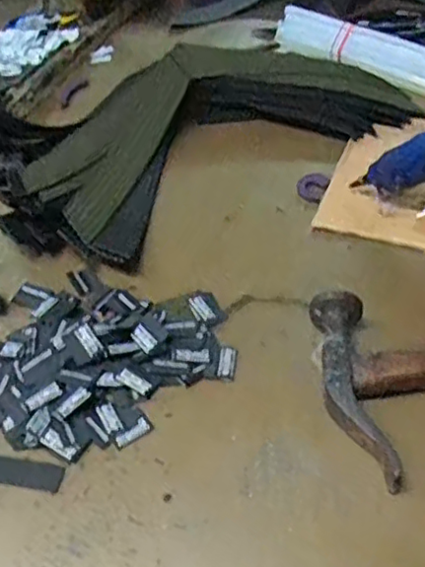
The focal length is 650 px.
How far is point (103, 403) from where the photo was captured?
38.2cm

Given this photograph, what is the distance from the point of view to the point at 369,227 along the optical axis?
467 millimetres

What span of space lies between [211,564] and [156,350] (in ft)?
0.446

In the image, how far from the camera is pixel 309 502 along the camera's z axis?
0.332 metres

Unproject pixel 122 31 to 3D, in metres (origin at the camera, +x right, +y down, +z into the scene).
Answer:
(-0.101, -0.286, 0.758)

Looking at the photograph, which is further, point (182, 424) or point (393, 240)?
point (393, 240)

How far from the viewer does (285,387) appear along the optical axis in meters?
0.382

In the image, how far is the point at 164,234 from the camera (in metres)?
0.497

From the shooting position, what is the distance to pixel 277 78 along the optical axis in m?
0.572

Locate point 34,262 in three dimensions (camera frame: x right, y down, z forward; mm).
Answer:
(-131, -15, 484)

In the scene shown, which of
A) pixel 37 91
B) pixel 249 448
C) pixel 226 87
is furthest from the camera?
pixel 37 91

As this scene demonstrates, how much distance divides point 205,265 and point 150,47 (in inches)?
13.97

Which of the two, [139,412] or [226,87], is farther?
[226,87]

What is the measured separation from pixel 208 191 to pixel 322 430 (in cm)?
24.1

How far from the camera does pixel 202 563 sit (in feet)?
1.028

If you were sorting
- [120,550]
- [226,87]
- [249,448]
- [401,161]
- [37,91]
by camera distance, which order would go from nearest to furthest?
1. [120,550]
2. [249,448]
3. [401,161]
4. [226,87]
5. [37,91]

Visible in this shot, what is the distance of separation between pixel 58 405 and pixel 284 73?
1.159ft

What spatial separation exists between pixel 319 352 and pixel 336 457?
0.061 m

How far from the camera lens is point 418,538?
1.018ft

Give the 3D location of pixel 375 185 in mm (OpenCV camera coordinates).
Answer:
(121, -72, 481)

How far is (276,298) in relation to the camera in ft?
1.440

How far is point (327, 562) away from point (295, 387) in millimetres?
105
